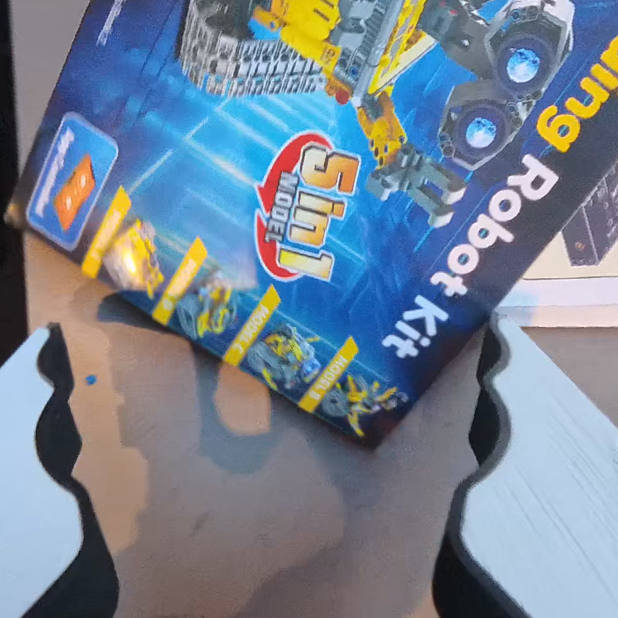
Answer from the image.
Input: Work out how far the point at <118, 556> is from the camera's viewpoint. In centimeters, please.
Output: I'd estimate 17.2 centimeters.
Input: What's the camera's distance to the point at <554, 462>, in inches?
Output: That's 3.4 inches.
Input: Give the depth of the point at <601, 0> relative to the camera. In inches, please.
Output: Looks like 5.0 inches.
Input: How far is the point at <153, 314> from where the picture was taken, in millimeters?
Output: About 148 millimeters from the camera.
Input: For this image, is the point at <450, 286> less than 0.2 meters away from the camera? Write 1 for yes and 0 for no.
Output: 1
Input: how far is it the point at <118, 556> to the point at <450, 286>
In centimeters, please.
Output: About 14.4 centimeters apart.
